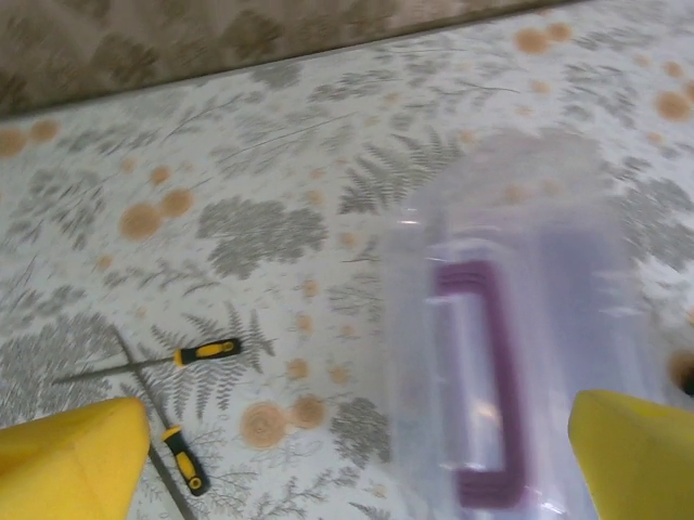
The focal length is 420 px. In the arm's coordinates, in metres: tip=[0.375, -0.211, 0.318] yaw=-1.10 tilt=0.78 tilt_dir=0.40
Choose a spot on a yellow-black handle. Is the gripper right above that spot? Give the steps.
Yellow-black handle: pixel (189, 466)
Spot straight below the gripper: (335, 405)
Error right in the image ≈ -0.125 m
Error up in the image ≈ -0.047 m
Image right, in the arm's axes = (cos(yaw), sin(yaw)) = (cos(-1.10), sin(-1.10)) = (0.454, -0.891)
Image up, in the arm's axes = (-sin(yaw), cos(yaw)) = (0.891, 0.454)
Move = error right × image right + error up × image up = -0.125 × (0.454, -0.891) + (-0.047) × (0.891, 0.454) = (-0.099, 0.090) m
Target = tip + move = (0.375, -0.211) + (-0.099, 0.090) = (0.276, -0.121) m
Distance to move = √((-0.099)² + 0.090²) = 0.134 m
Lined up (within 0.02 m)? 0.134 ≥ 0.02, so no
